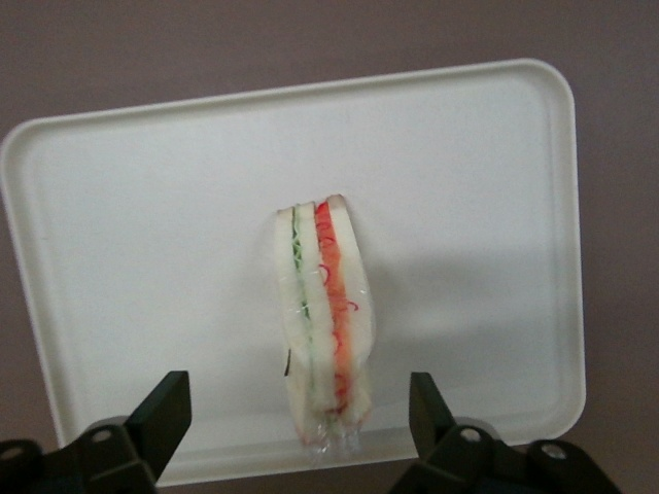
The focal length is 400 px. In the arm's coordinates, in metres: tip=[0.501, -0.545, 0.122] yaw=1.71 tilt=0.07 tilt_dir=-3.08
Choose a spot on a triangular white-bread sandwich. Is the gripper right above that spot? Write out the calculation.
Triangular white-bread sandwich: at (321, 324)
Going straight down, the gripper lands at: (308, 341)
Offset right in the picture ≈ 0.007 m
Offset up in the picture ≈ 0.008 m
Picture right, in the arm's axes = (cos(yaw), sin(yaw)) = (cos(1.71), sin(1.71)) = (-0.139, 0.990)
Picture up, in the arm's axes = (-sin(yaw), cos(yaw)) = (-0.990, -0.139)
Move = offset right × picture right + offset up × picture up = 0.007 × (-0.139, 0.990) + 0.008 × (-0.990, -0.139) = (-0.009, 0.006) m
Target = tip + move = (0.501, -0.545) + (-0.009, 0.006) = (0.492, -0.539) m
Length of the move = √((-0.009)² + 0.006²) = 0.011 m
Lined up (within 0.02 m)? 0.011 < 0.02, so yes
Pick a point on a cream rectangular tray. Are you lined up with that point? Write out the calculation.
Cream rectangular tray: at (125, 206)
Going straight down, the gripper lands at: (308, 341)
Offset right in the picture ≈ -0.129 m
Offset up in the picture ≈ 0.074 m
Picture right, in the arm's axes = (cos(yaw), sin(yaw)) = (cos(1.71), sin(1.71)) = (-0.139, 0.990)
Picture up, in the arm's axes = (-sin(yaw), cos(yaw)) = (-0.990, -0.139)
Move = offset right × picture right + offset up × picture up = -0.129 × (-0.139, 0.990) + 0.074 × (-0.990, -0.139) = (-0.055, -0.138) m
Target = tip + move = (0.501, -0.545) + (-0.055, -0.138) = (0.446, -0.683) m
Length of the move = √((-0.055)² + (-0.138)²) = 0.149 m
Lined up (within 0.02 m)? 0.149 ≥ 0.02, so no
